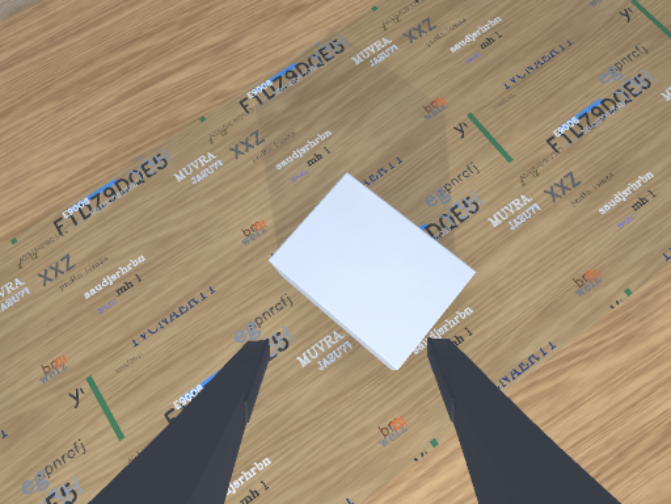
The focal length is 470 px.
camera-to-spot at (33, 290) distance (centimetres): 30.8
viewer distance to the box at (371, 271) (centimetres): 25.1
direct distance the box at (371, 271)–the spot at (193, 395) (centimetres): 13.7
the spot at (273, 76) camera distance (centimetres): 33.8
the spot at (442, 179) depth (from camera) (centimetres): 31.3
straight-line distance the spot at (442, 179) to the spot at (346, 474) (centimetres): 19.4
